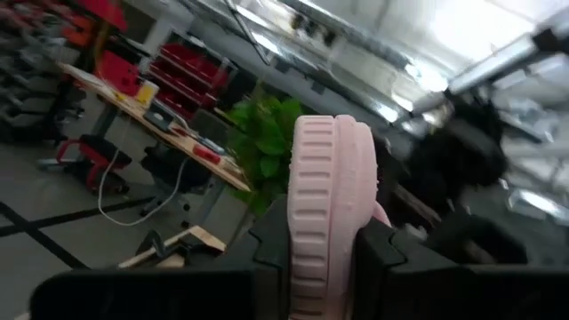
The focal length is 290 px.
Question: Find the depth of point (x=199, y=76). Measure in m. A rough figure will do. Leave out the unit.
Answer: 4.44

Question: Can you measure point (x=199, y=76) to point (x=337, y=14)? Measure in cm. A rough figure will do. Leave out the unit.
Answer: 222

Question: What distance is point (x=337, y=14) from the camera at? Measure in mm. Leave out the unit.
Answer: 3539

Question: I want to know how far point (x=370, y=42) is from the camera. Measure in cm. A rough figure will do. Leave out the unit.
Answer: 357

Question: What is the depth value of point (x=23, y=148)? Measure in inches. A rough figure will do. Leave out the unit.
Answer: 95

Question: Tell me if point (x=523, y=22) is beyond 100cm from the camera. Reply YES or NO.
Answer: YES

